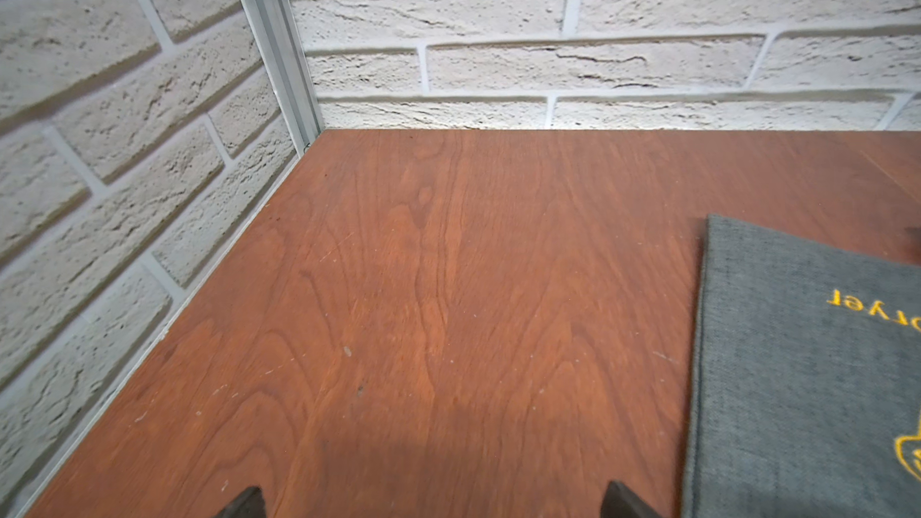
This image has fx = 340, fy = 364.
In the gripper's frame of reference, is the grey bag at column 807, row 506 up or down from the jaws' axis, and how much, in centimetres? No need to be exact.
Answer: down 4 cm
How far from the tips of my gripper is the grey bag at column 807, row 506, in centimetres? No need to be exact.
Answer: ~16 cm
